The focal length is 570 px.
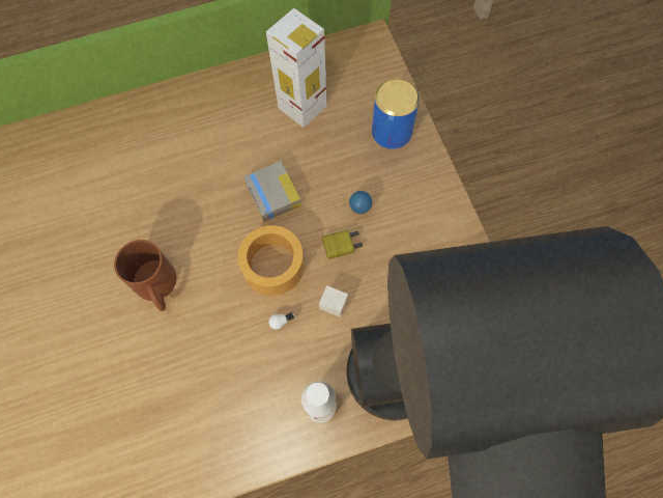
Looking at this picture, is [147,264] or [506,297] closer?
[506,297]

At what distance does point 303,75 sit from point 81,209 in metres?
0.46

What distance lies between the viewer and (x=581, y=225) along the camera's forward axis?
6.288 feet

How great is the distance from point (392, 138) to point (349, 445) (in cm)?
51.5

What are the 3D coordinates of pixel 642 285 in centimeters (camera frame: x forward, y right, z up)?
(26.9, 14.5, -1.7)

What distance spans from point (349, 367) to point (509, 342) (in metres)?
0.61

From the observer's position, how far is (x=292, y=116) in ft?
3.46

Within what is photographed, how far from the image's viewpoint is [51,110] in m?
1.07

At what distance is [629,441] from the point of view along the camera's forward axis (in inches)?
65.52

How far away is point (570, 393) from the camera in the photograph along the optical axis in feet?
0.86

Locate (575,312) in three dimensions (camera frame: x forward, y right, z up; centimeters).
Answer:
(26.4, 11.2, -2.9)

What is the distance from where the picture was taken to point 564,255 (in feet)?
0.93

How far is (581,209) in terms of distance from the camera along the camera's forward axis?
1.94 meters

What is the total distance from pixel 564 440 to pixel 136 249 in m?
0.76

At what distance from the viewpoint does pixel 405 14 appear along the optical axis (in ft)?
7.42

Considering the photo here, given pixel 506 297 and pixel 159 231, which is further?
pixel 159 231

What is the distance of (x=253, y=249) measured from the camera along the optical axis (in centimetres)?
94.3

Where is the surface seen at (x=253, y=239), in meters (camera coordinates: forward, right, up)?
(0.922, -0.128, 0.016)

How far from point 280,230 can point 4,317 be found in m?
0.48

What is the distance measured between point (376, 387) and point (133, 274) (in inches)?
18.00
